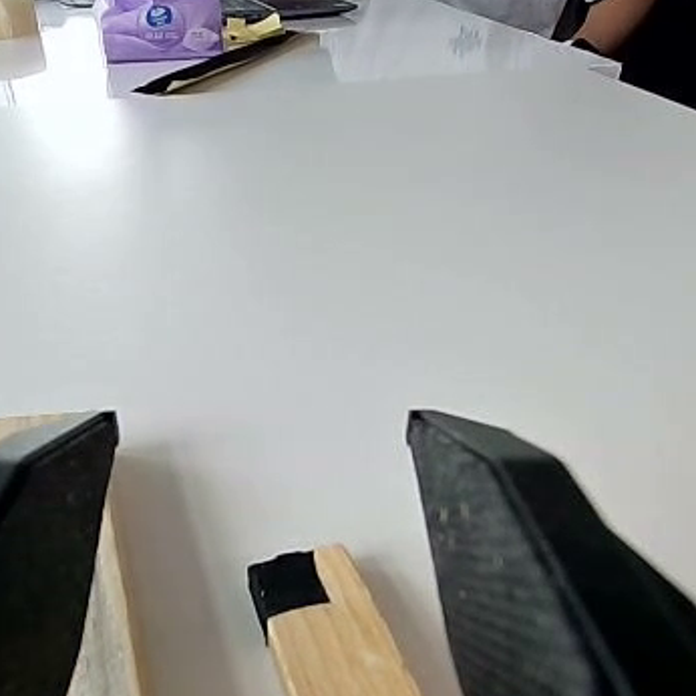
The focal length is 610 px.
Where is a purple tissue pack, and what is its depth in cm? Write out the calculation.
Location: (159, 9)
Endpoints: (97, 14), (220, 6)
Apparent span = sqrt((220 - 97)^2 + (14 - 6)^2) = 123 px
Real span: about 11.3 cm
Depth = focal length * real span / apparent span = 610 * 11.3 / 123 = 56.0 cm
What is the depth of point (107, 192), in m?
0.34
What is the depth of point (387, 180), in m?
0.34
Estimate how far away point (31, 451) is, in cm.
7.9
